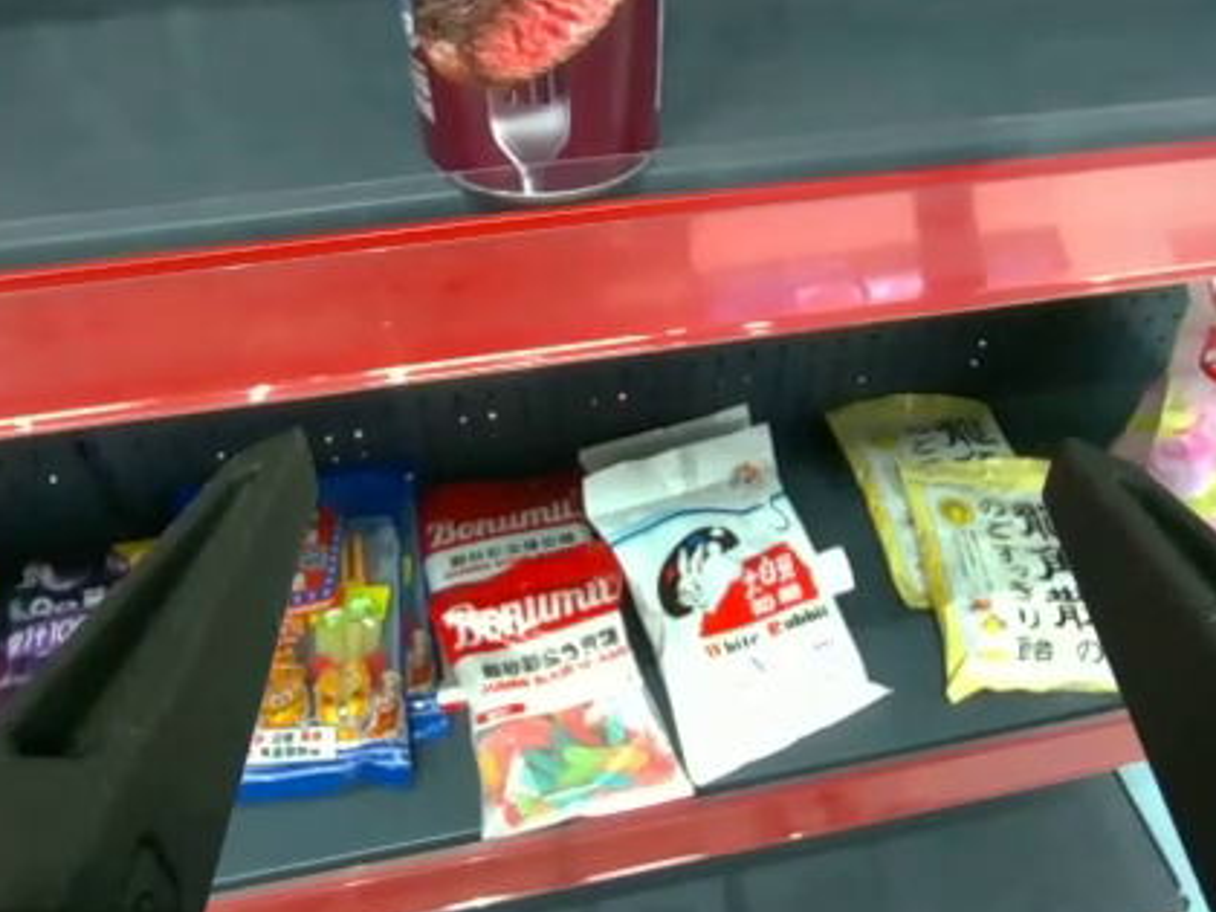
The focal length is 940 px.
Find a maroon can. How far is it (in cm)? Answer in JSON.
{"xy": [537, 44], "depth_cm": 20.7}
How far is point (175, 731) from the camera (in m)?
0.08
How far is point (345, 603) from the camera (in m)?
0.62
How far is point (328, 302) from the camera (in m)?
0.23
